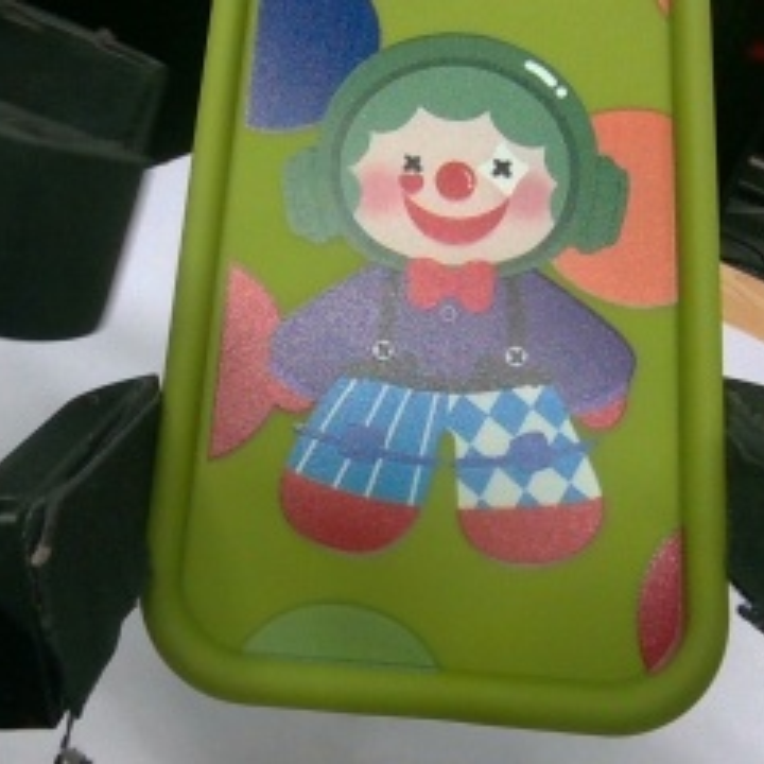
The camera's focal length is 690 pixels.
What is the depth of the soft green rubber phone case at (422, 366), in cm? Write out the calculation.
Physical span ~ 6.6 cm
Endpoints: (170, 366), (717, 366)
Apparent span = 717 - 170 = 547 px
Distance = focal length * physical span / apparent span = 690 * 6.6 / 547 = 8.3 cm
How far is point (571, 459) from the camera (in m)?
0.082
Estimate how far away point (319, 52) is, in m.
0.094
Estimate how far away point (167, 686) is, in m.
0.218
